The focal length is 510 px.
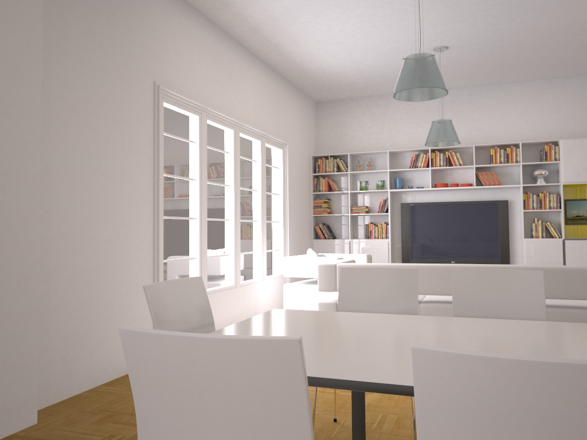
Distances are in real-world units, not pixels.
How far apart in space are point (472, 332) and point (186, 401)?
1362 mm

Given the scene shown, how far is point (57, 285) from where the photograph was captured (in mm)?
3494

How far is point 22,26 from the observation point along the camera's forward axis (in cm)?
306

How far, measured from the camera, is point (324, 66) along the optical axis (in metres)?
7.22

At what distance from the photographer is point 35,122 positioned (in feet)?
10.3

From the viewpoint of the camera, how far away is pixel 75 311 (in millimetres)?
3646

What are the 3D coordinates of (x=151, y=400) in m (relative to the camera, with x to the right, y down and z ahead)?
(-0.35, 0.47, 1.25)

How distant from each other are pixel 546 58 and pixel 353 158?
331 cm

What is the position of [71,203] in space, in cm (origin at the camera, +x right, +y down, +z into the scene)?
(-159, -4, 364)

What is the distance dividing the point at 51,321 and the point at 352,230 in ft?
19.5

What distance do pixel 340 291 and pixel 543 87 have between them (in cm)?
655

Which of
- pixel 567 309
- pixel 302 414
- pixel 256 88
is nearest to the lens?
pixel 302 414

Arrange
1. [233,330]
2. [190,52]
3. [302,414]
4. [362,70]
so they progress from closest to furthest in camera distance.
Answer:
[302,414]
[233,330]
[190,52]
[362,70]

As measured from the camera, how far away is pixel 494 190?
807cm

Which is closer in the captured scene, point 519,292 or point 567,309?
point 519,292

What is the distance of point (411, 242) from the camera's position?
8.42m

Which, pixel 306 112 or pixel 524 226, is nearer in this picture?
pixel 524 226

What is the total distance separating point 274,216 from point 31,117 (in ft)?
14.7

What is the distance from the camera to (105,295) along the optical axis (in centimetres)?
394

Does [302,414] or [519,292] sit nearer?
[302,414]

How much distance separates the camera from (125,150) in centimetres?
421

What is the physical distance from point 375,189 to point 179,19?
15.6 feet

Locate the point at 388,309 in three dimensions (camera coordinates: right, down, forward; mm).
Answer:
(556, 585, 2981)
